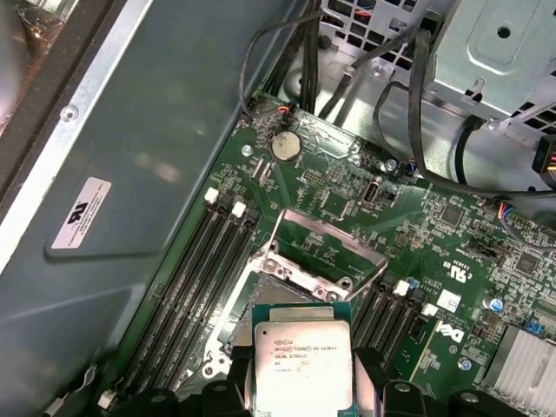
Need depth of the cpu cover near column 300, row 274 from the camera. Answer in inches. 8.9 in
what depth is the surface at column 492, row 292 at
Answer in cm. 22.7 cm
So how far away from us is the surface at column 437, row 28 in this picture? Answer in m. 0.180 m
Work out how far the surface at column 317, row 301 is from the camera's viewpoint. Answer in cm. 22.8 cm
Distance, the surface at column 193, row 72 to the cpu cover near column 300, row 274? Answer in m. 0.135 m
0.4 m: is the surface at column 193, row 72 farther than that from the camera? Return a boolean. false
